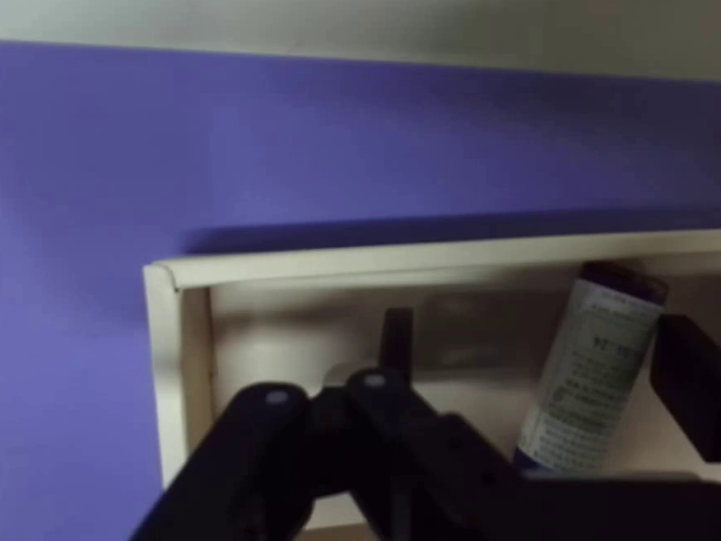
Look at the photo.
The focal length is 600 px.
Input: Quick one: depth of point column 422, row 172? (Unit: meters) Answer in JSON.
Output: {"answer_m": 0.170}
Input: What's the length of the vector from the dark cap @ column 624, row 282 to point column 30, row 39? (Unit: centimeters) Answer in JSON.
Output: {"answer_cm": 16.8}
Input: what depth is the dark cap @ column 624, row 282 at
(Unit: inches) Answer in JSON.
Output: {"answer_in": 6.1}
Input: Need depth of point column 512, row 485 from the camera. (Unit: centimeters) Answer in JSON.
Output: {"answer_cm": 8.3}
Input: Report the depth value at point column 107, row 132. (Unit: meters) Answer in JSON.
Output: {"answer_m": 0.168}
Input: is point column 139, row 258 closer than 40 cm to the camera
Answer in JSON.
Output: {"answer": true}
